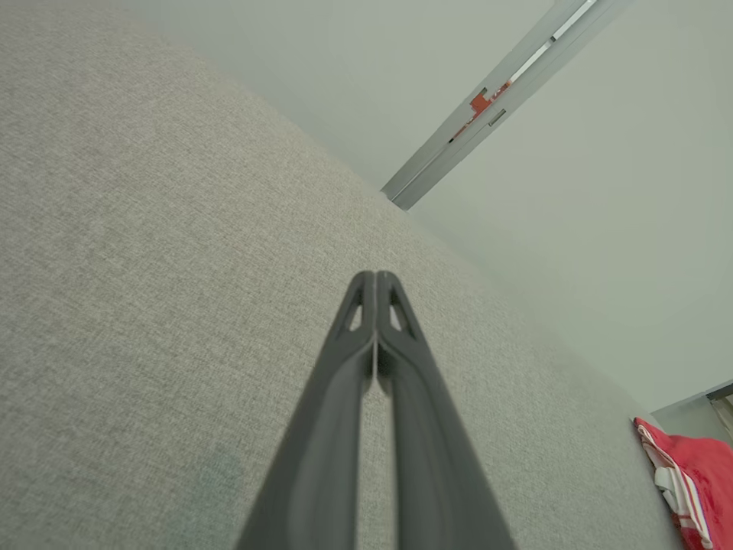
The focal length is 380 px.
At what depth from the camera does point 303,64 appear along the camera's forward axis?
630 mm

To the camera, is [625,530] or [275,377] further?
[625,530]

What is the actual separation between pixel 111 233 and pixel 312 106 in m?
0.568

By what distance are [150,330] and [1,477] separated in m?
0.071

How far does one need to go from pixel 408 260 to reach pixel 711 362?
1.024m

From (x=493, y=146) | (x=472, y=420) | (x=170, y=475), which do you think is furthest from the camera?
(x=493, y=146)

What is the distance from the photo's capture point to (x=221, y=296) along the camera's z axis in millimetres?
201

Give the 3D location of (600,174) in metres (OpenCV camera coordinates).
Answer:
(0.434, -0.186, 0.681)

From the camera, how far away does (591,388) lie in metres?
0.479

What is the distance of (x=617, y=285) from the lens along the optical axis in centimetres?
81.8

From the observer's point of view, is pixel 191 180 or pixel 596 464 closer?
pixel 191 180

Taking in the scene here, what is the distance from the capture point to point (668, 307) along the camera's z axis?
837 millimetres

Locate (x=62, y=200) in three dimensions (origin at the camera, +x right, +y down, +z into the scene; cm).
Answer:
(-15.0, -3.7, 17.7)

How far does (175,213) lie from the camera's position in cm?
21.5

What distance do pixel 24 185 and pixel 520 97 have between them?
2.216ft

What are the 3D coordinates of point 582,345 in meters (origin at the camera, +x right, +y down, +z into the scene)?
(0.541, 0.175, 0.933)

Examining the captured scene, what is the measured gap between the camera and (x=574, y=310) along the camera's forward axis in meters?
0.874

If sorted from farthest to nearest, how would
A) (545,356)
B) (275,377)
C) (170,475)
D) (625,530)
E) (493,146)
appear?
(493,146)
(545,356)
(625,530)
(275,377)
(170,475)

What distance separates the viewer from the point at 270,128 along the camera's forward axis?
0.351 metres

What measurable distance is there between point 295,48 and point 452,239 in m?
0.472

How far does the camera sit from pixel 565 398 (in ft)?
1.327

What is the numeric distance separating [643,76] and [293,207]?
25.30 inches

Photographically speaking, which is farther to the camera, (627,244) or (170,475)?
(627,244)
